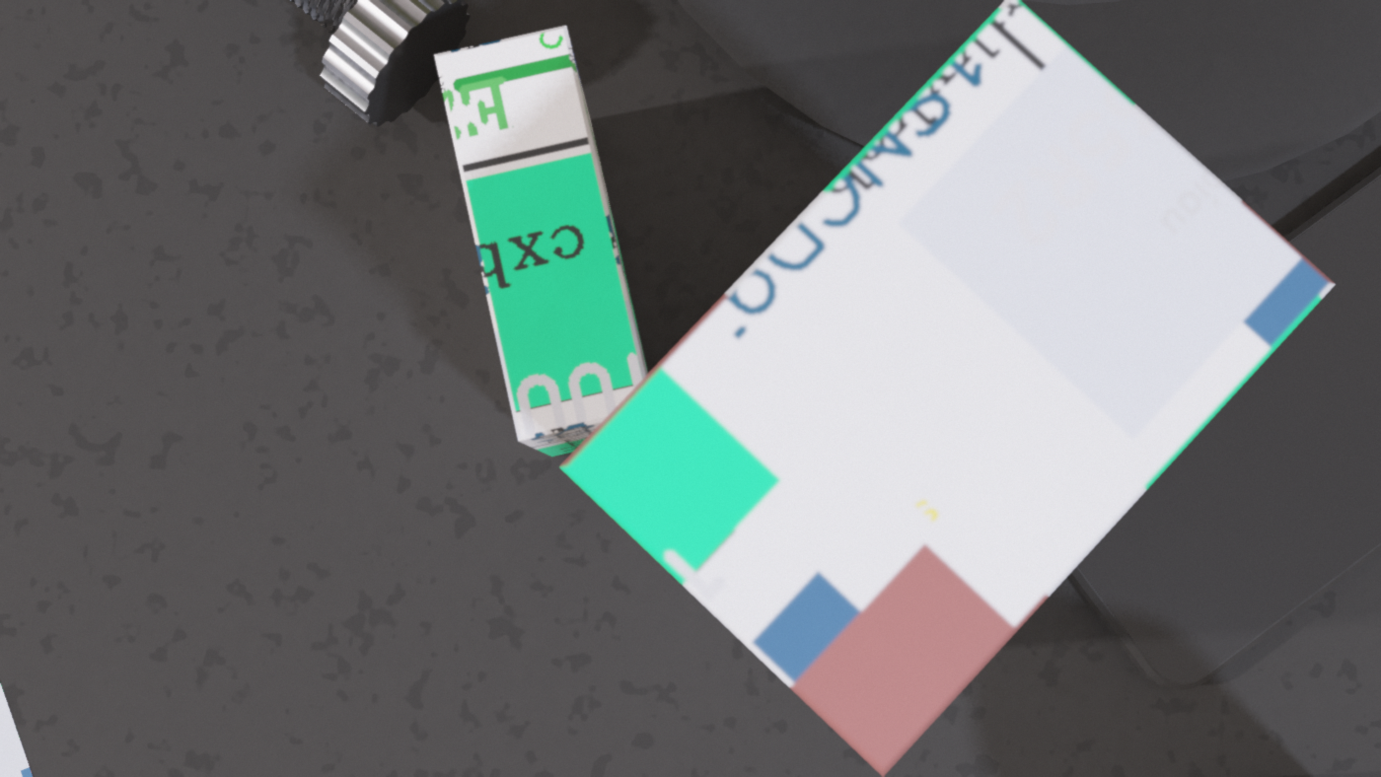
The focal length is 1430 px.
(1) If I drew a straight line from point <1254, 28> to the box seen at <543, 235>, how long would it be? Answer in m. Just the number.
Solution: 0.195
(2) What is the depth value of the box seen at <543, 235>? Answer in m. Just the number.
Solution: 0.296
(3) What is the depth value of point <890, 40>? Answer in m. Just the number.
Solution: 0.362
